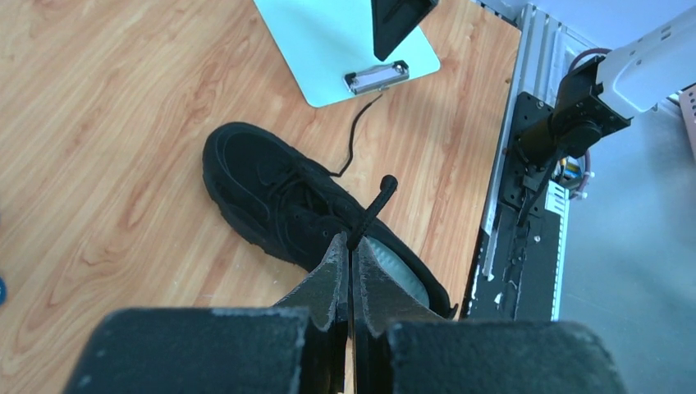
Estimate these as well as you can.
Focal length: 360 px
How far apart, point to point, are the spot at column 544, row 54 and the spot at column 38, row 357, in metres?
0.772 m
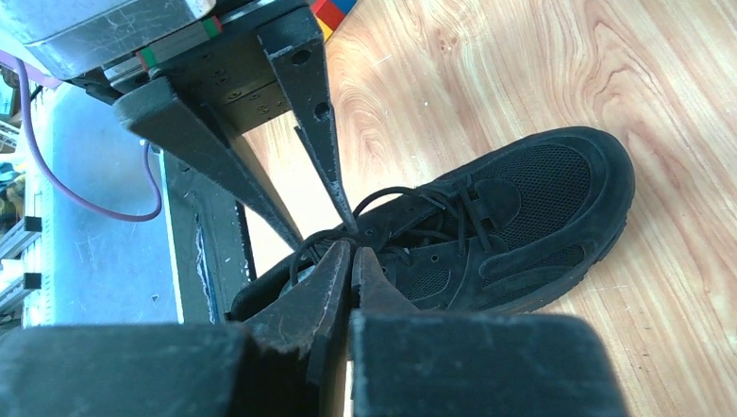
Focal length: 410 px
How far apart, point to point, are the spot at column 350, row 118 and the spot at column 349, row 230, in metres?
0.191 m
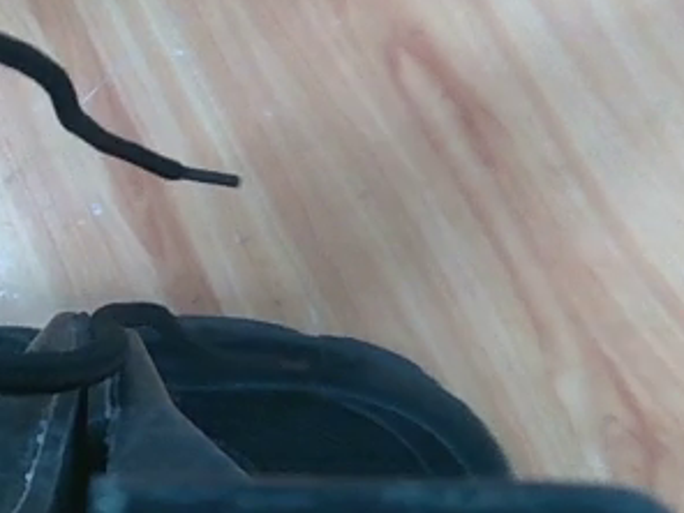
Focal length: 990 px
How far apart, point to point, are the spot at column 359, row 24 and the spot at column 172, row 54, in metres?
0.060 m
